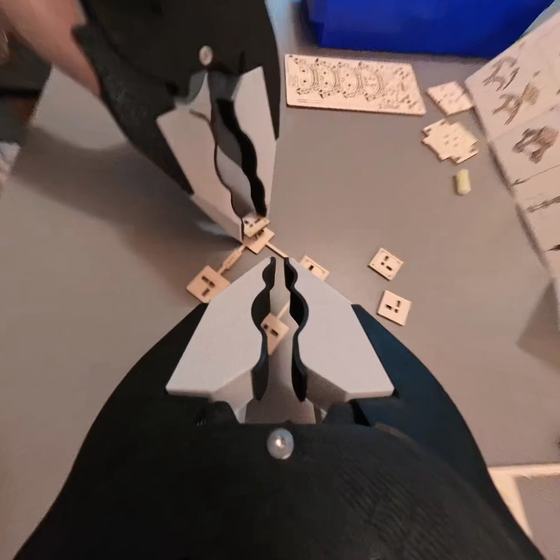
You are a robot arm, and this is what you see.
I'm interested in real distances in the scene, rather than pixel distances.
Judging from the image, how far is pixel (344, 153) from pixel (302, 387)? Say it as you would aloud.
Ten inches.
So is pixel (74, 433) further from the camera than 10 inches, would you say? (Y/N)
N.
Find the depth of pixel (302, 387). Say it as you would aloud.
Three inches.
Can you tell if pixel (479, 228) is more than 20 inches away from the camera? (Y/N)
N.
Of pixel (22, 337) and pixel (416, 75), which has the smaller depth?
Pixel (22, 337).
